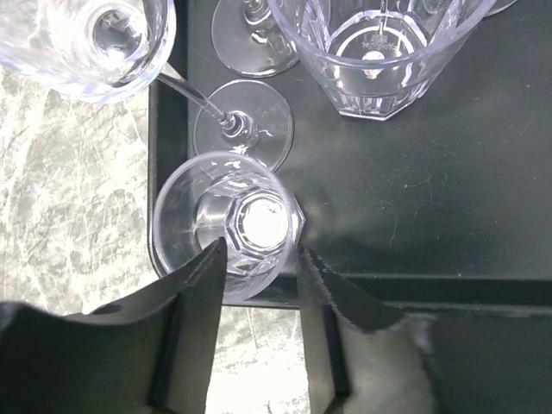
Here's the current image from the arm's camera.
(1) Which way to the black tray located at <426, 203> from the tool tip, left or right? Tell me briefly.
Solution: To line up with the black tray located at <426, 203>, the gripper must shift right.
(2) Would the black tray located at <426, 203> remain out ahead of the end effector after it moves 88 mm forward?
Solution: no
